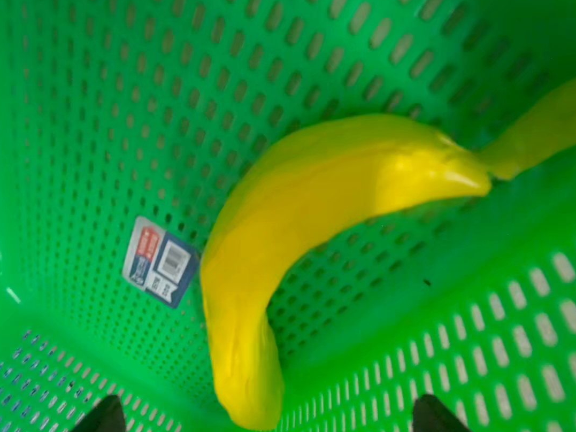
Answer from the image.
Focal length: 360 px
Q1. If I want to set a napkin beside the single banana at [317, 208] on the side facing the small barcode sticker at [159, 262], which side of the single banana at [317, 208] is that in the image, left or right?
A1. Left.

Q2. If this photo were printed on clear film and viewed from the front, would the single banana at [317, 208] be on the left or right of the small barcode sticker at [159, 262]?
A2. Right.

